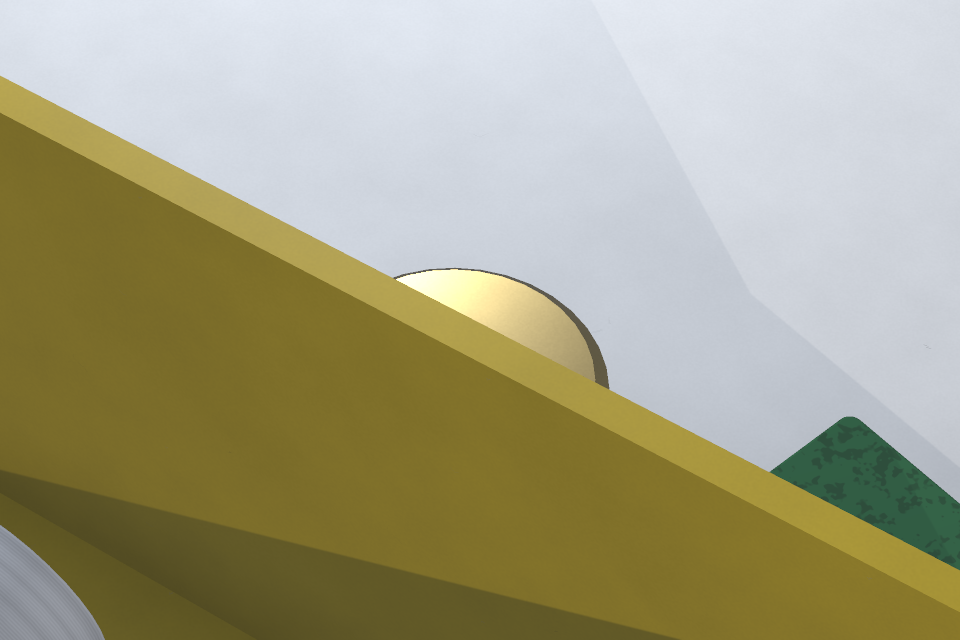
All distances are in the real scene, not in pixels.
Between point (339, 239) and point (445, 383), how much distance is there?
0.778 feet

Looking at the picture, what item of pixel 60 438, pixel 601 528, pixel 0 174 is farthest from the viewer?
pixel 60 438

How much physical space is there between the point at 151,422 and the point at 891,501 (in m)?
0.196

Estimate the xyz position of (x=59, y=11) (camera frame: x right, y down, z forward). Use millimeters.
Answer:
(-132, -97, 1010)

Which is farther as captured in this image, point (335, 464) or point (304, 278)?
point (335, 464)

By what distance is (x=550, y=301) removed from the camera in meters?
0.893

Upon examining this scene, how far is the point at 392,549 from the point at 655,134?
237 millimetres

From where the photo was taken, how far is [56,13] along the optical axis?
1.009 m

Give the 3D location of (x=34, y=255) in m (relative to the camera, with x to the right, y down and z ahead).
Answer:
(-0.109, -0.016, 0.788)

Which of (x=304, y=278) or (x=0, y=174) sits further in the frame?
(x=0, y=174)

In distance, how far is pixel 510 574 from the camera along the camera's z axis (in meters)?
0.760

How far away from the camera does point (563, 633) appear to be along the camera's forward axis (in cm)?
76.5

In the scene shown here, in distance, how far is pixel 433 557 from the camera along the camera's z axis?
776 millimetres

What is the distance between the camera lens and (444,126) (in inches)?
38.62

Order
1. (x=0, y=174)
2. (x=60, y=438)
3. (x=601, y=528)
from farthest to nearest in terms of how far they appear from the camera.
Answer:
(x=60, y=438) → (x=0, y=174) → (x=601, y=528)

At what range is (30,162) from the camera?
0.759 m

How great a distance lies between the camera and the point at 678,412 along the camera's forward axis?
913 mm

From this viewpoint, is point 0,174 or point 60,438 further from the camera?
point 60,438

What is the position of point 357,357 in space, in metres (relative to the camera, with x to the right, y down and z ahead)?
(-0.028, 0.009, 0.734)

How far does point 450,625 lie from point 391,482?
50mm

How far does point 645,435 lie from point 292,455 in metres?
0.119

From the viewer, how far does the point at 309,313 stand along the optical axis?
73.3 cm

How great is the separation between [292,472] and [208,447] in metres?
0.028
